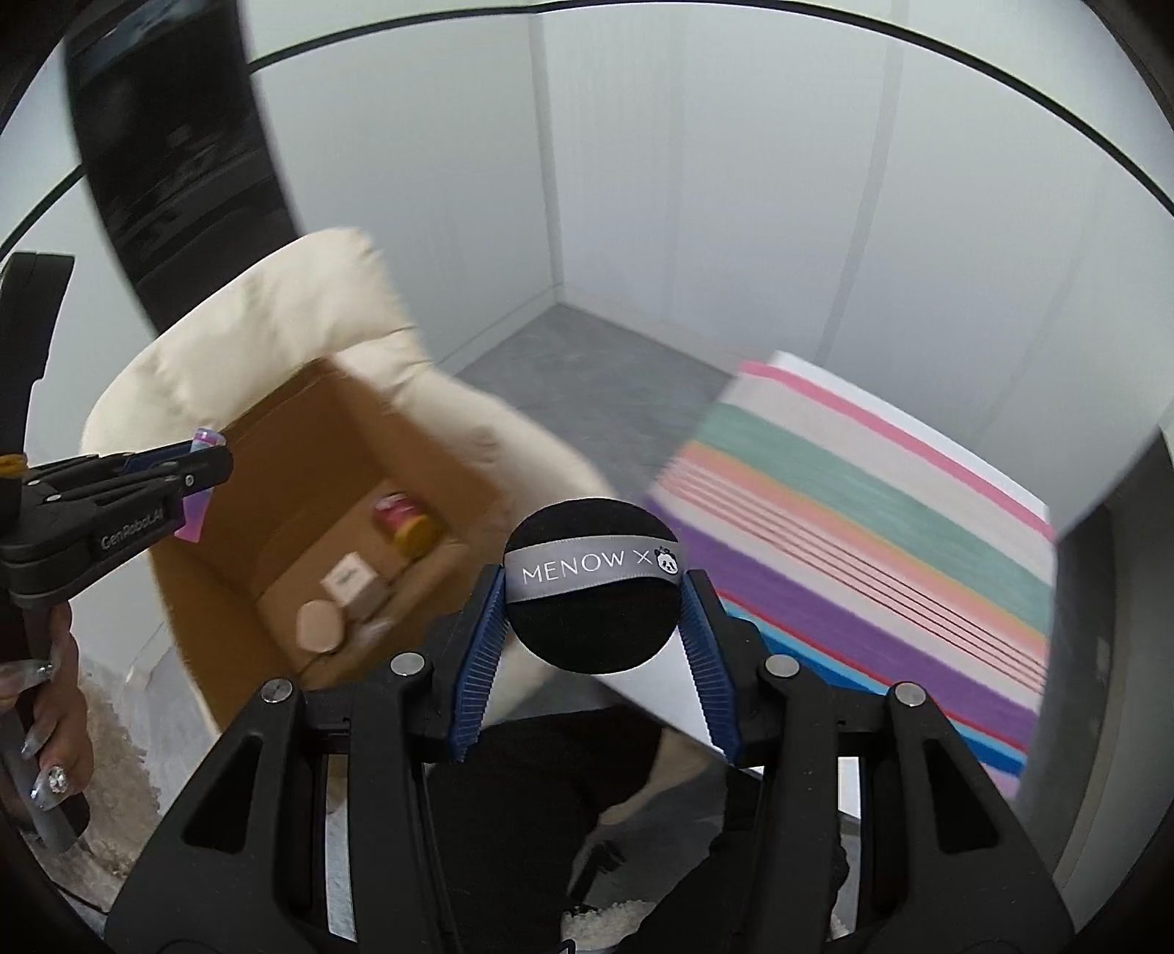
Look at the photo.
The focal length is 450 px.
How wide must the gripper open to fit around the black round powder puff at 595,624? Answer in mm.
47
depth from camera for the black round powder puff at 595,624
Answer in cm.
11.8
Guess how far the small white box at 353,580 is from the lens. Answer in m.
0.425
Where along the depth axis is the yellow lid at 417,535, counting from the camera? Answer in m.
0.471
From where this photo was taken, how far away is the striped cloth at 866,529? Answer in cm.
44.8
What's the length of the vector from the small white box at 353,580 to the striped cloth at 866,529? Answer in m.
0.575
